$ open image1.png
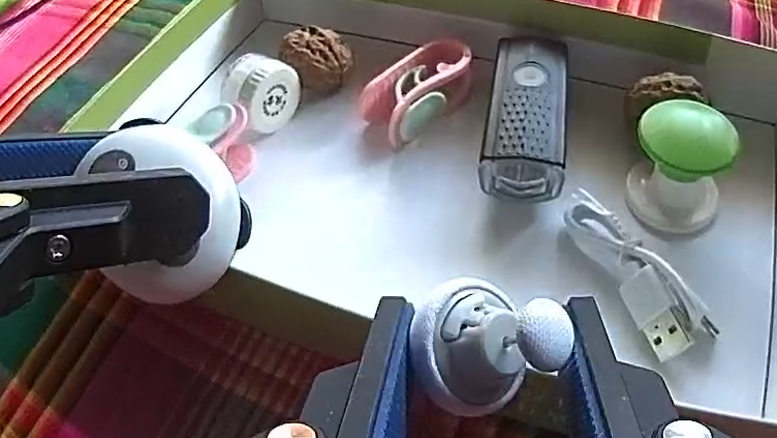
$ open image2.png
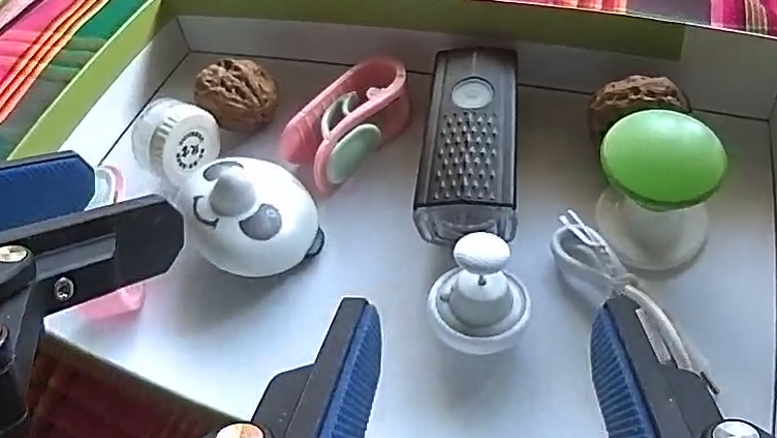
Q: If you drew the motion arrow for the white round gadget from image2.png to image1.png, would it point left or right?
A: left
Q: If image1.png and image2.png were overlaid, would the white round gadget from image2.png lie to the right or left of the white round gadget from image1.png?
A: right
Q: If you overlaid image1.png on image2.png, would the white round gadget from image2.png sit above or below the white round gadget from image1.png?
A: below
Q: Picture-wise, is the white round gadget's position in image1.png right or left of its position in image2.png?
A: left
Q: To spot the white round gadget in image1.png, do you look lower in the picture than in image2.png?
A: no
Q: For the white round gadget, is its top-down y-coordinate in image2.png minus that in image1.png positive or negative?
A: positive
